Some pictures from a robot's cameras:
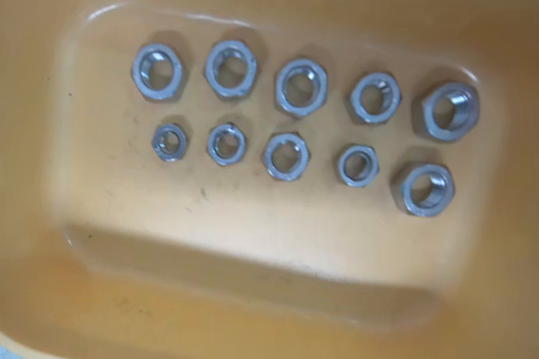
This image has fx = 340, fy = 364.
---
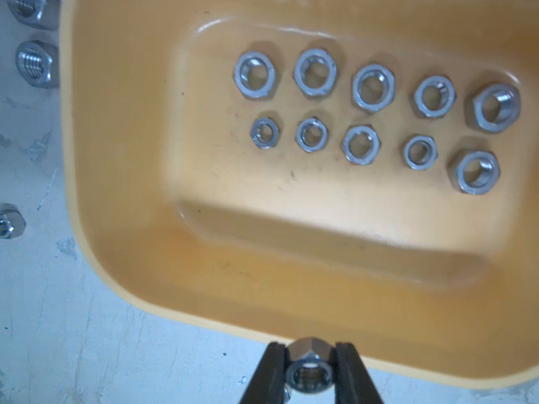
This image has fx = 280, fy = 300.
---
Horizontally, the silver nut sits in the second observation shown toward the right.
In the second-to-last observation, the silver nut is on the right.
